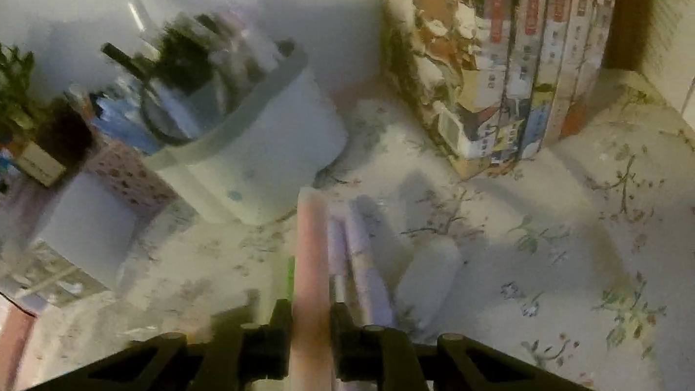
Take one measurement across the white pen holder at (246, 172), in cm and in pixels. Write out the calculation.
Actual span ≈ 14.0 cm
Opposite edges: (190, 205), (331, 100)
Span in the image = √((331 - 190)² + (205 - 100)²) = 176 px
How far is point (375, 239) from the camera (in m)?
0.218
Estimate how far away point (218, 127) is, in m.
0.208
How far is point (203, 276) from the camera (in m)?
0.279
